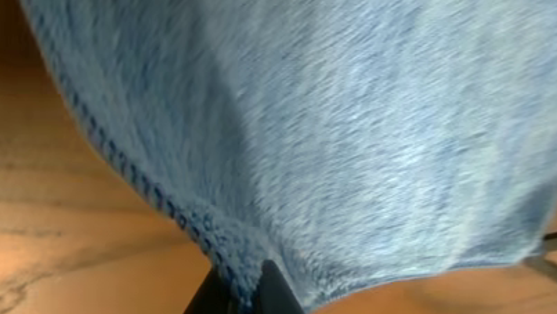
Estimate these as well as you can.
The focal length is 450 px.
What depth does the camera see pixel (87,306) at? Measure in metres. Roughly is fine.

roughly 0.14 m

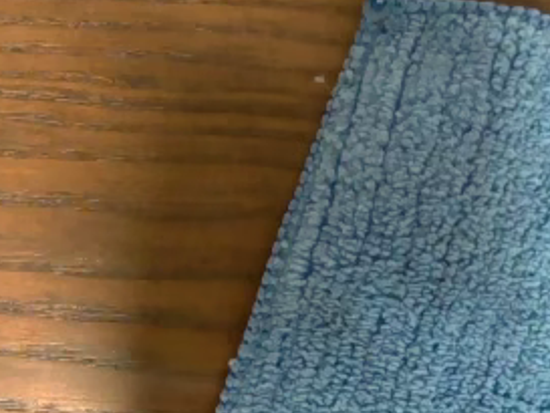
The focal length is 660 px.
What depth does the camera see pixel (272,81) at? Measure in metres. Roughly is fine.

roughly 0.13 m

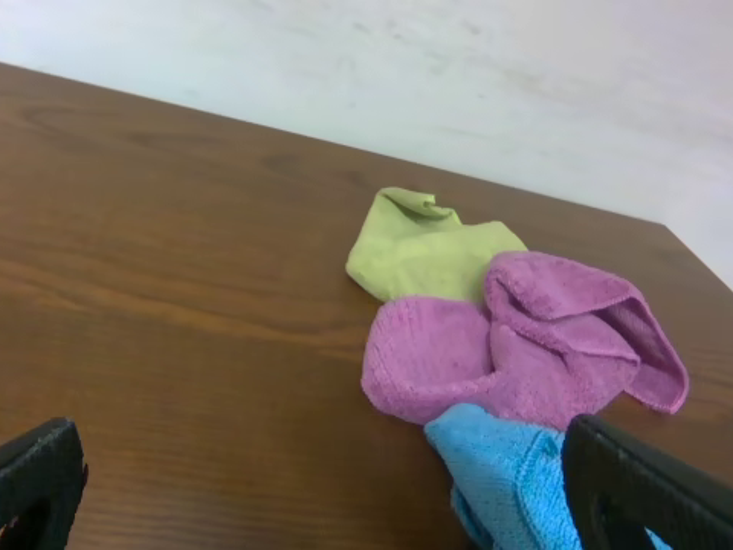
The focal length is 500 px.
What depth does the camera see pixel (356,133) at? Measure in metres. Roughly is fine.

roughly 0.61 m

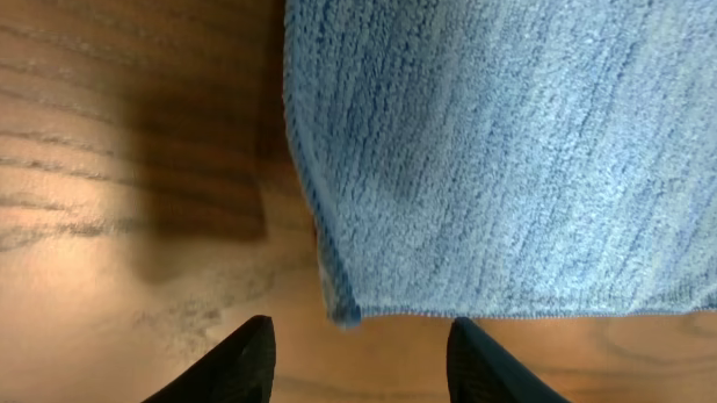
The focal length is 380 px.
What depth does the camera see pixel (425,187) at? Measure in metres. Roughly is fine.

roughly 0.13 m

